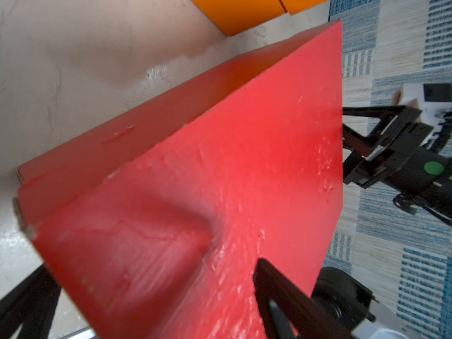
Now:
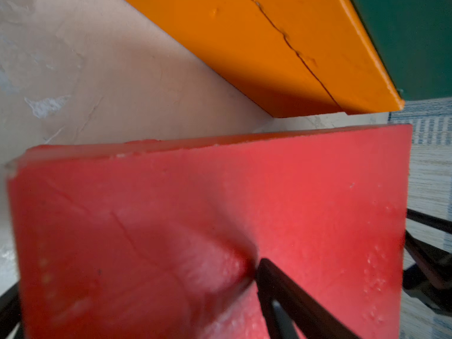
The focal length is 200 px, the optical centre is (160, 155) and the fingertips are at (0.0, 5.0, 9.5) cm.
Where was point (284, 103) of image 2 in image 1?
[234, 17]
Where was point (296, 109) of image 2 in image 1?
[245, 23]
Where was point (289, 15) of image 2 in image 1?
out of view
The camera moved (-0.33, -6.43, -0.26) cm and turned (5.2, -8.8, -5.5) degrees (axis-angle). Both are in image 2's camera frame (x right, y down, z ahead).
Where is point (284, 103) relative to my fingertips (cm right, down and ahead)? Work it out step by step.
Same point in image 1: (234, 17)
Lens distortion: small, but non-square pixels can throw off triangulation
Estimated depth ~ 23.3 cm
Right of the camera ~ 14.6 cm
Down from the camera ~ -5.7 cm
From the fingertips = (right, down, depth) - fingertips = (14.6, -5.7, 23.3) - (0.0, 5.0, 9.5) = (14.6, -10.7, 13.8) cm
Between the fingers? no
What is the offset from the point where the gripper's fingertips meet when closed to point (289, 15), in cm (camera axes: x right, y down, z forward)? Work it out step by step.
Same point in image 1: out of view, so can't triangulate
Estimated depth ~ 13.8 cm
Right of the camera ~ 9.0 cm
Down from the camera ~ -9.1 cm
From the fingertips = (right, down, depth) - fingertips = (9.0, -9.1, 13.8) - (0.0, 5.0, 9.5) = (9.0, -14.1, 4.3) cm
Between the fingers? no
